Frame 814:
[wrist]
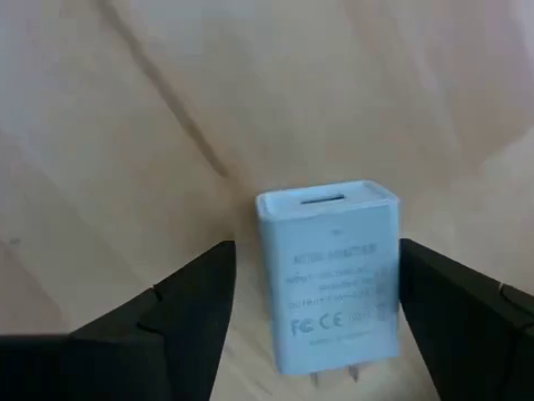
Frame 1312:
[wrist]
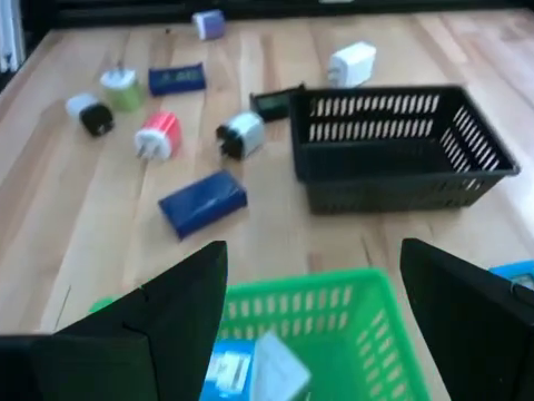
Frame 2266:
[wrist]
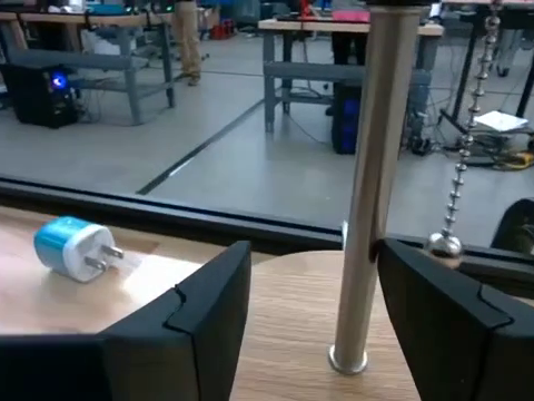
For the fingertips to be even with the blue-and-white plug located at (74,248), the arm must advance 88 mm.
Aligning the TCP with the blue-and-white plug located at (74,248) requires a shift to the left.
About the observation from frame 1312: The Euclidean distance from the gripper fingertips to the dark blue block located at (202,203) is 187 mm.
